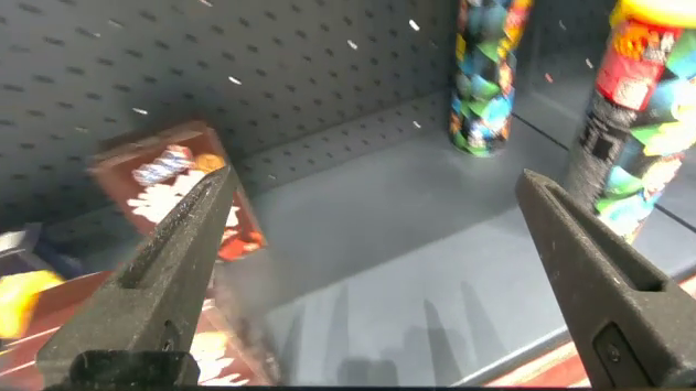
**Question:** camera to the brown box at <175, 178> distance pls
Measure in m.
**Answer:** ~0.29 m

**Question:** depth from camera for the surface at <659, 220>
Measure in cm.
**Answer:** ~34 cm

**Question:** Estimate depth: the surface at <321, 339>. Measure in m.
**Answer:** ~0.30 m

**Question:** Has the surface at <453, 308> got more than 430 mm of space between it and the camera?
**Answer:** no

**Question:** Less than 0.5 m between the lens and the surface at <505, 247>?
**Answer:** yes

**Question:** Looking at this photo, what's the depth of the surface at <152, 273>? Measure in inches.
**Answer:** ~3 in

